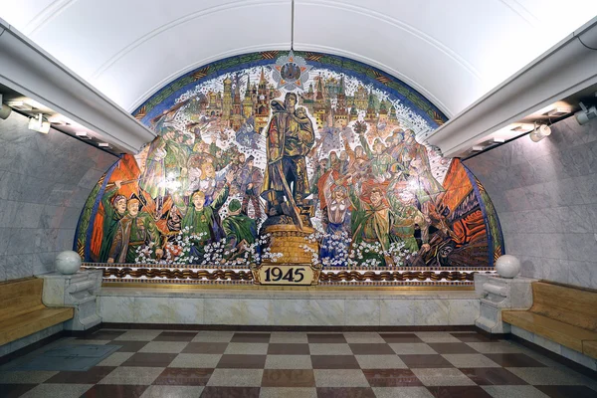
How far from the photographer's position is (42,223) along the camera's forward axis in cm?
622

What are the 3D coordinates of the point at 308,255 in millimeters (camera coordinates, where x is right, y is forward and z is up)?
(193, 7062, -1040)

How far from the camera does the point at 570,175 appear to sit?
5246mm

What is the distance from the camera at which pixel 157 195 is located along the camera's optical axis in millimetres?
7148

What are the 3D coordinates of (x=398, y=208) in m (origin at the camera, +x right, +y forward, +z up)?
(1.89, 7.20, -0.18)

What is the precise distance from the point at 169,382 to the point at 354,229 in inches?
163

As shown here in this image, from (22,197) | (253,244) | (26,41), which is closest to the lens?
(26,41)

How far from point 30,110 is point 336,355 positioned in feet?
16.4

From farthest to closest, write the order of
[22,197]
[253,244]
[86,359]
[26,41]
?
[253,244] > [22,197] > [86,359] > [26,41]

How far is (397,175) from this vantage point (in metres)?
7.30

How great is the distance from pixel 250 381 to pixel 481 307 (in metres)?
4.30

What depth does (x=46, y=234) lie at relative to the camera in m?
6.35

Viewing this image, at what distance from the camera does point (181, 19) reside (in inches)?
249

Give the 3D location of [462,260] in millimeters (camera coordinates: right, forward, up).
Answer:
(3060, 7137, -1144)

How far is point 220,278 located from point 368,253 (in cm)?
278

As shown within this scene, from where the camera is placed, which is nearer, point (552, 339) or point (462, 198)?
point (552, 339)

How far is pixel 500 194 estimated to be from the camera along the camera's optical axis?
22.4 ft

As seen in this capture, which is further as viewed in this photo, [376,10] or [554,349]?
[376,10]

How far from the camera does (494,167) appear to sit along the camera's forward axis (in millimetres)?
6559

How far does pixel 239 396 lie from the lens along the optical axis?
374cm

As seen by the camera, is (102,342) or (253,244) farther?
(253,244)

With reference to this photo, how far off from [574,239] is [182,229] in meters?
6.35

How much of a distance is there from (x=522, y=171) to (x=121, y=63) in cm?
674
